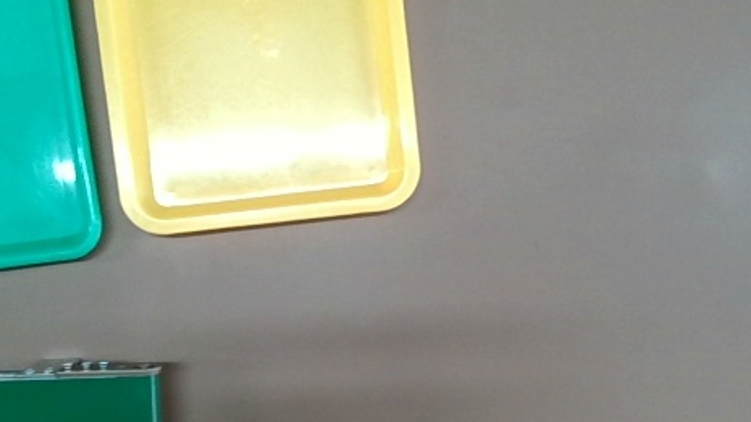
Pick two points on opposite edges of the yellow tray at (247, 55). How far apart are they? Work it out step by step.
Real size ≈ 26.8 cm
Opposite edges: (100, 58), (406, 26)
Size in the image = √((406 - 100)² + (58 - 26)²) = 308 px
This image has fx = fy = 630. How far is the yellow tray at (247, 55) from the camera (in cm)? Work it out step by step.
Depth = focal length × real size / size in the image = 630 × 26.8 / 308 = 54.8 cm
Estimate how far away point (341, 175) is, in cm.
57.9
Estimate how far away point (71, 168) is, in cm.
56.2
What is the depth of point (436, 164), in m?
0.58
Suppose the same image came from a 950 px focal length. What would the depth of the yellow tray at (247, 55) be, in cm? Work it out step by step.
Depth = focal length × real size / size in the image = 950 × 26.8 / 308 = 82.7 cm
